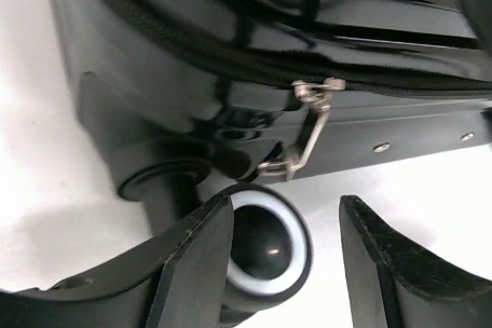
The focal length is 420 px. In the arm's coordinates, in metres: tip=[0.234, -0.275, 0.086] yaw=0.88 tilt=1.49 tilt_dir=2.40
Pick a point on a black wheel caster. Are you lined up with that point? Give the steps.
Black wheel caster: at (270, 263)
Where the gripper would land if lowered vertically: (248, 236)
Error right in the image ~ 0.010 m
Error up in the image ~ -0.010 m
Image right, in the arm's axes = (cos(yaw), sin(yaw)) = (cos(0.88), sin(0.88)) = (0.637, 0.771)
Image up, in the arm's axes = (-sin(yaw), cos(yaw)) = (-0.771, 0.637)
Move = error right * image right + error up * image up = 0.010 * (0.637, 0.771) + (-0.010) * (-0.771, 0.637) = (0.014, 0.001) m
Target = tip + move = (0.234, -0.275) + (0.014, 0.001) = (0.248, -0.274) m
Length of the move = sqrt(0.014**2 + 0.001**2) = 0.014 m
Lined up (within 0.02 m)? 0.014 < 0.02, so yes
